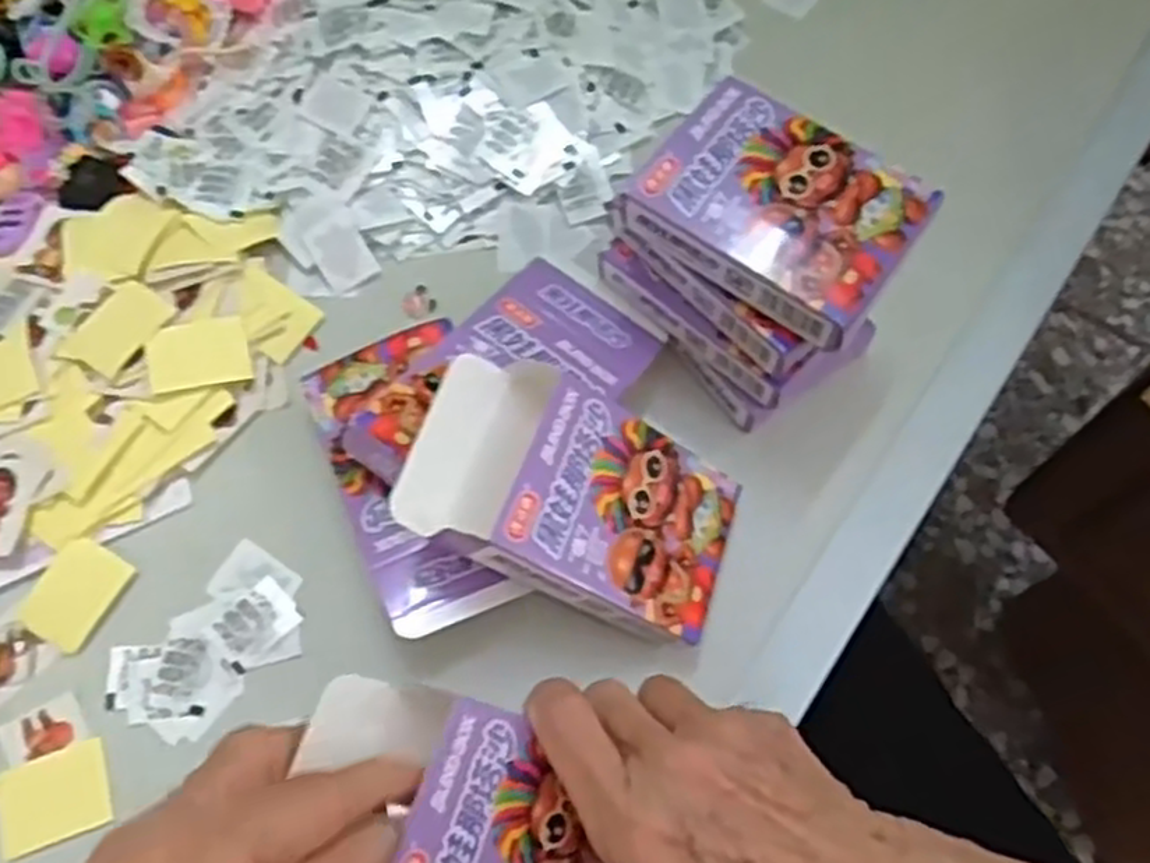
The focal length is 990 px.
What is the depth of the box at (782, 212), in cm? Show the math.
Edge pixels: (666, 137), (890, 276)
True size ~ 9.3 cm
Size in the image = sqrt((890 - 666)**2 + (276 - 137)**2) = 264 px
Distance from the camera = focal length * true size / size in the image = 990 * 9.3 / 264 = 34.9 cm
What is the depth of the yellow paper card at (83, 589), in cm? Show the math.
Edge pixels: (106, 548), (40, 639)
True size ~ 4.4 cm
Size in the image = sqrt((106 - 40)**2 + (639 - 548)**2) = 112 px
Distance from the camera = focal length * true size / size in the image = 990 * 4.4 / 112 = 38.9 cm
